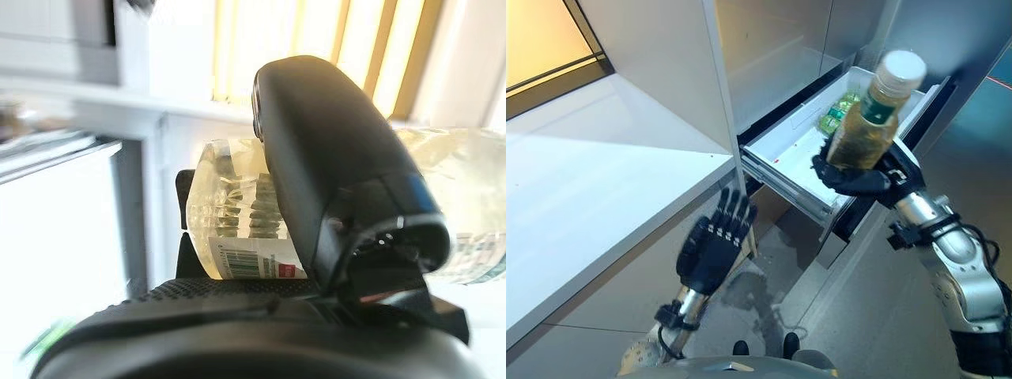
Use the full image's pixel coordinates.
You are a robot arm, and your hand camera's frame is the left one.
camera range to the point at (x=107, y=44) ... 33.8 cm
